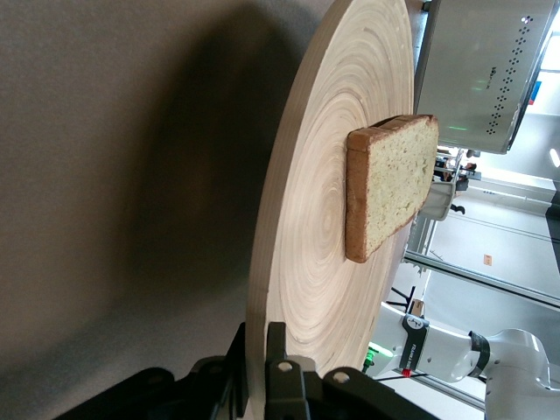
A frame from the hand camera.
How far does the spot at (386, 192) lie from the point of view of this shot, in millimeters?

243 millimeters

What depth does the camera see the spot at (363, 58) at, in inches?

7.7 inches

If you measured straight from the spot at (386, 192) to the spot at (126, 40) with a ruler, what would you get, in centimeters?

18.4 centimeters

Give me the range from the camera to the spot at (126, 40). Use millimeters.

123 millimeters

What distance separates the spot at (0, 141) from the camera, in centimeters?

9.8 centimeters

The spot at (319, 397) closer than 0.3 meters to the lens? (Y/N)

Y

